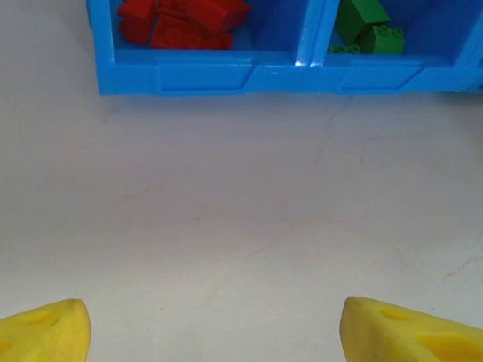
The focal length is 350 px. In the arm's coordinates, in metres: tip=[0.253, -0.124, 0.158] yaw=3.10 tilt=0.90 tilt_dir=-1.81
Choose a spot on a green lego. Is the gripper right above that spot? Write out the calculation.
Green lego: at (361, 10)
Spot straight below the gripper: (160, 333)
Offset right in the picture ~ 0.172 m
Offset up in the picture ~ 0.284 m
Picture right, in the arm's axes = (cos(yaw), sin(yaw)) = (cos(3.10), sin(3.10)) = (-0.999, 0.042)
Picture up, in the arm's axes = (-sin(yaw), cos(yaw)) = (-0.042, -0.999)
Move = offset right * picture right + offset up * picture up = 0.172 * (-0.999, 0.042) + 0.284 * (-0.042, -0.999) = (-0.184, -0.276) m
Goal = tip + move = (0.253, -0.124) + (-0.184, -0.276) = (0.069, -0.400) m
Length of the move = sqrt((-0.184)**2 + (-0.276)**2) = 0.332 m
Lined up (within 0.02 m)? 0.332 >= 0.02, so no
